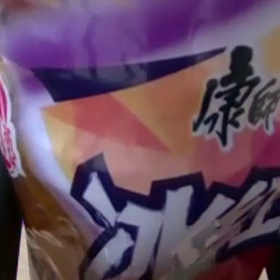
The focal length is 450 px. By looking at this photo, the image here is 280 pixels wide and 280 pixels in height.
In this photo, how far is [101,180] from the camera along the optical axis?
0.233 feet

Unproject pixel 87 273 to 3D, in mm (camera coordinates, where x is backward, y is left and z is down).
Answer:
(-84, 9, 24)

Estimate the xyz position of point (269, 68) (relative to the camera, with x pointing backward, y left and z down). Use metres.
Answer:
(-0.065, -0.018, -0.010)

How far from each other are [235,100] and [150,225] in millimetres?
24

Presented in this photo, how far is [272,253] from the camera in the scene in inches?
3.65

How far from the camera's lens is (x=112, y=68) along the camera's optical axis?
61 millimetres

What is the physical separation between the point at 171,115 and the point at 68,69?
16 mm

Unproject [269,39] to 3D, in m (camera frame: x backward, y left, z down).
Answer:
(-0.062, -0.017, -0.014)

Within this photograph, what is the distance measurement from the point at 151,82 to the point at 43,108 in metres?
0.017

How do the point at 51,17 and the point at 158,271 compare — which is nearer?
the point at 51,17

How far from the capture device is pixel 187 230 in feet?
0.251

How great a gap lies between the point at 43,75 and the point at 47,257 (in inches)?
1.65

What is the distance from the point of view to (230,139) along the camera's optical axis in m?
0.069

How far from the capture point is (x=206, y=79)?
0.062 meters

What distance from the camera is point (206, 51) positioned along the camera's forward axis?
2.37 inches

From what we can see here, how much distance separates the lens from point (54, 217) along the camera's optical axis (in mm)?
79

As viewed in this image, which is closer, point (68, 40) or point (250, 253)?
point (68, 40)

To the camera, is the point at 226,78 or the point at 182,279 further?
the point at 182,279

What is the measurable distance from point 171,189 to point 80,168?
0.55 inches

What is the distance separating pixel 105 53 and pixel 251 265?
0.052 meters

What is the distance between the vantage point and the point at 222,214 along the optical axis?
7.7 centimetres
